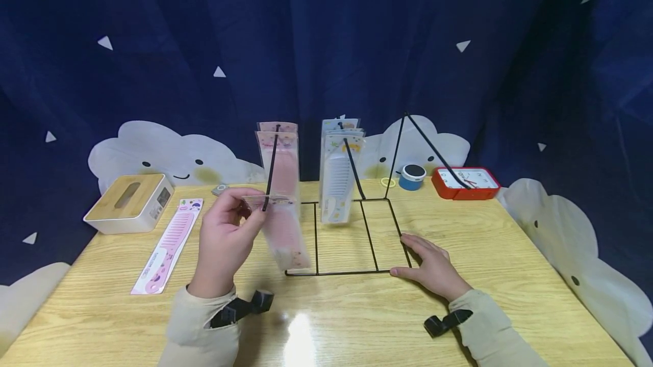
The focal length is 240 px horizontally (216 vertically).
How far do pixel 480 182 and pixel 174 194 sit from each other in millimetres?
824

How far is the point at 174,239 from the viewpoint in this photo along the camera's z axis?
1.807ft

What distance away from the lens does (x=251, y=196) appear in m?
0.299

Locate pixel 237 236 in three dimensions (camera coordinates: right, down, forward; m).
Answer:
(-0.100, 0.069, 0.285)

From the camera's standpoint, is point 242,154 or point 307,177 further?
point 307,177

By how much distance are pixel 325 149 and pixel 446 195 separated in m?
0.413

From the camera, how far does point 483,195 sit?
62.7cm

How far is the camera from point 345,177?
0.438m

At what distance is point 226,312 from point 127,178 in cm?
52.7

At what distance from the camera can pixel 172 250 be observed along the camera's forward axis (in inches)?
20.76

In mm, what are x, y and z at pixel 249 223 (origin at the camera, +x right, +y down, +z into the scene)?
(-88, 54, 292)

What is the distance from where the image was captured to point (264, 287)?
472 millimetres

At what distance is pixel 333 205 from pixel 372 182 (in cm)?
23.7

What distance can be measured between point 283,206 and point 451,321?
340 mm

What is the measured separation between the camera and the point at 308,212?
60.7 cm

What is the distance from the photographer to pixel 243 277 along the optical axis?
0.486 metres

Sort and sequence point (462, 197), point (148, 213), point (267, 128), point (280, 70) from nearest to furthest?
1. point (267, 128)
2. point (280, 70)
3. point (148, 213)
4. point (462, 197)

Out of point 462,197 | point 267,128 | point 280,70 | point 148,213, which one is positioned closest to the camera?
point 267,128

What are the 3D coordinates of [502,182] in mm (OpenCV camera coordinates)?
(457, -3, 622)

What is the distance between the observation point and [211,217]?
0.288 metres

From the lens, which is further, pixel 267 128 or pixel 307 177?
pixel 307 177

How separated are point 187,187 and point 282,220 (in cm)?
47.4
